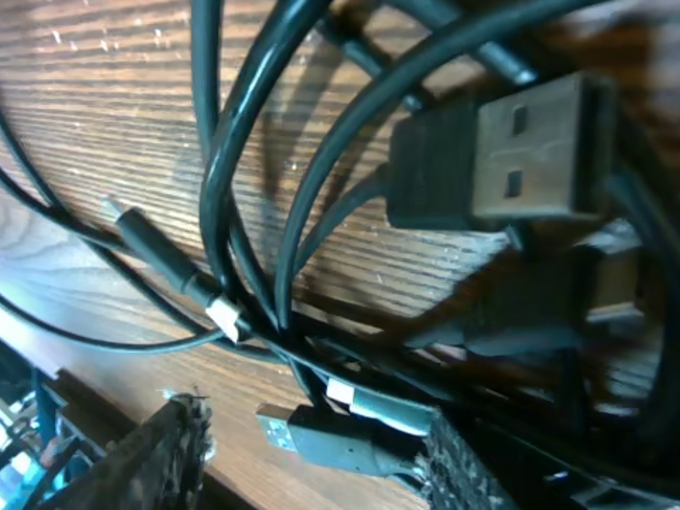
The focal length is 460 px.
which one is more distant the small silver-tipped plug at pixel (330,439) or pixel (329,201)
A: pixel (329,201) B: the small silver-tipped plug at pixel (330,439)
B
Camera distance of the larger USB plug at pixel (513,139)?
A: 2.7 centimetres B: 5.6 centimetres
B
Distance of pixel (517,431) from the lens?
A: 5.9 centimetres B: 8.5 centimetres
B
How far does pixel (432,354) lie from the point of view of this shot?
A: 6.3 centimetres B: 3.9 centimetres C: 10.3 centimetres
C
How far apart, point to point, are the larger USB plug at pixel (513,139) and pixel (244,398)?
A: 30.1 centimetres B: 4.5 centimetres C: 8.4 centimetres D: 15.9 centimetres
D
